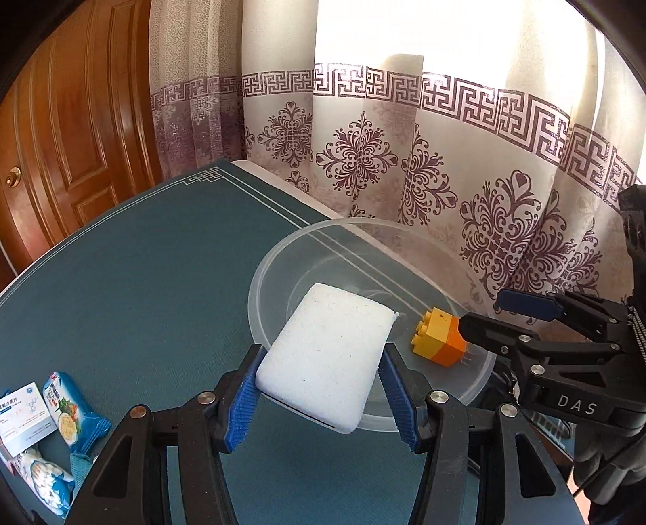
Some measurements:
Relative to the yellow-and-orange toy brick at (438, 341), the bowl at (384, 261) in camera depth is farther.
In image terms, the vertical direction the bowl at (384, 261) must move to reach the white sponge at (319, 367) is down.
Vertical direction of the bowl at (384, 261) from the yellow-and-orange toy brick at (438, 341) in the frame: up
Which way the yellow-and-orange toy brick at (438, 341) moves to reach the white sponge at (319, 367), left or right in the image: left.
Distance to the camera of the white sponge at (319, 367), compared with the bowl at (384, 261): closer.
